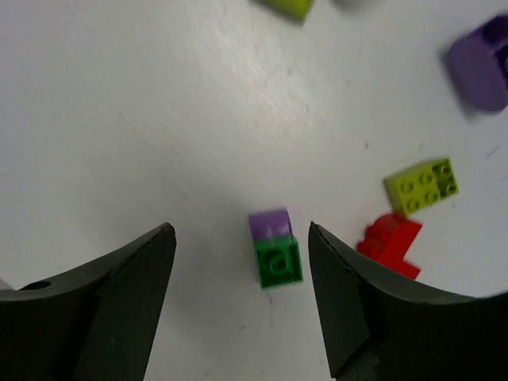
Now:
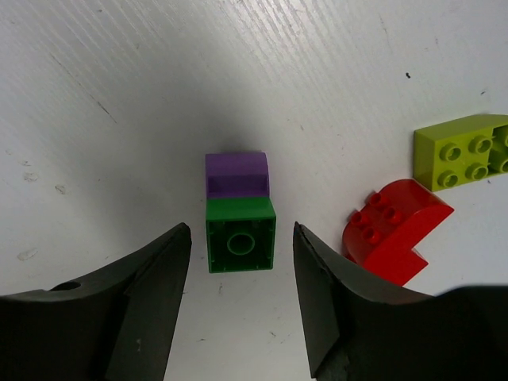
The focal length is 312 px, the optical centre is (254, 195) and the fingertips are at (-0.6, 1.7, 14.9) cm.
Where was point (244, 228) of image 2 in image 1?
[279, 255]
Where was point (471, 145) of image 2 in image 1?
[420, 180]
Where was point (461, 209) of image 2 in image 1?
[430, 225]
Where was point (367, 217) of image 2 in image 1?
[367, 243]
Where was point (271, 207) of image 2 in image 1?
[294, 239]
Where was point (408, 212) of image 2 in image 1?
[391, 231]
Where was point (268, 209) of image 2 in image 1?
[293, 240]
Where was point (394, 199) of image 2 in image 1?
[382, 226]
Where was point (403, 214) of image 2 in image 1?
[389, 234]
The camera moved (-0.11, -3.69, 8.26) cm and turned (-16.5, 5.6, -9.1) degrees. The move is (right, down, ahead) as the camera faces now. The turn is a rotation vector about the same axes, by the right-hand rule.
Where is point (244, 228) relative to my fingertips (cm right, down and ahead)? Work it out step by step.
Match in image 1: (279, 255)
Lens distortion: small
Corrected for the turn = (279, 255) rotated by (16.5, -5.6, 9.1) degrees = (246, 165)
Parallax in y = 165 - 228 = -63 px
Pixels from centre = 165 - 195 = -30 px
Depth = (focal length * move down - pixels from centre * move ahead) / parallax = (312 * (-3.69) - (-30) * 8.26) / (-63) = (-1151.28 - (-247.8)) / (-63) = -903.48 / (-63) = 14.3 cm
Right of the camera = (x - centre x) * depth / focal length = (244 - 254) * 14.3 / 312 = -0.5 cm
Down from the camera = (y - centre y) * depth / focal length = (228 - 195) * 14.3 / 312 = 1.5 cm
From the fingertips = (right, down, depth) - fingertips = (-0.5, 1.5, 14.3) - (-0.6, 1.7, 14.9) = (0.1, -0.2, -0.6) cm
If I closed now, would that point be between the fingertips? yes
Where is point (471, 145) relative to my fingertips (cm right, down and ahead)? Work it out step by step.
Match in image 1: (420, 180)
Lens distortion: small
Corrected for the turn = (420, 180) rotated by (16.5, -5.6, 9.1) degrees = (396, 114)
Parallax in x = 396 - 471 = -75 px
Pixels from centre = 396 - 254 = 142 px
Depth = (focal length * move right - pixels from centre * move ahead) / parallax = (312 * (-0.11) - 142 * 8.26) / (-75) = (-34.32 - 1172.92) / (-75) = -1207.24 / (-75) = 16.1 cm
Right of the camera: about 11.4 cm
Down from the camera: about -2.6 cm
From the fingertips = (right, down, depth) - fingertips = (11.4, -2.6, 16.1) - (-0.6, 1.7, 14.9) = (12.0, -4.3, 1.2) cm
If I closed now, would that point be between the fingertips? no
